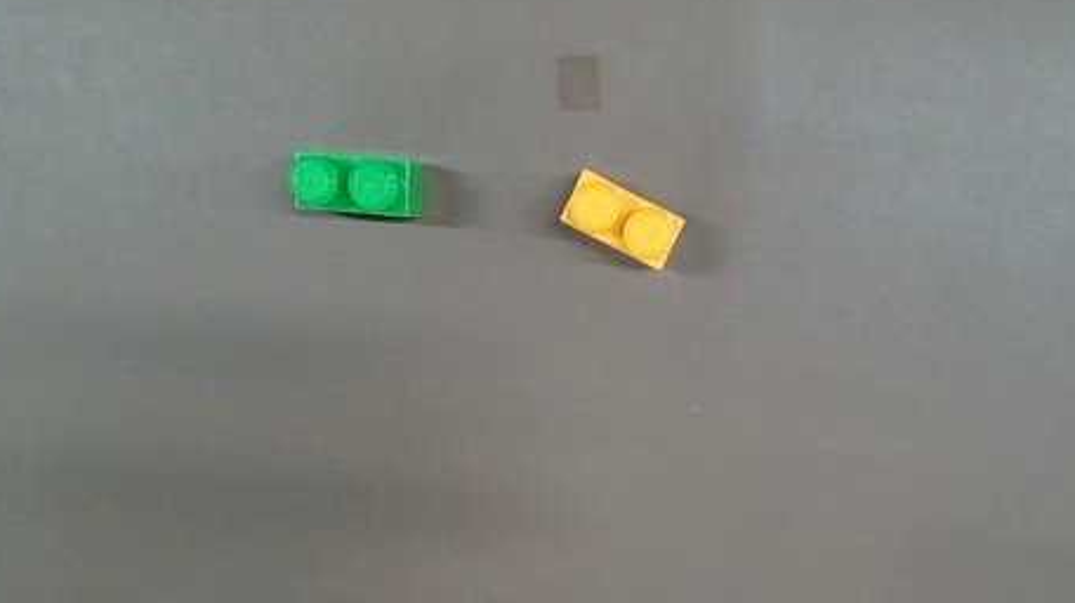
### answer left or right: which way must the green two-stud brick at x=335, y=182 move to be horizontally centred in the image?
right

### Is the green two-stud brick at x=335, y=182 small enough across to fit between gripper fingers set to 20 mm? Answer yes or no.
No

### Given a maximum jaw aperture of 48 mm, is the yellow block at x=602, y=210 narrow enough to be grasped between the jaws? Answer yes or no.
Yes

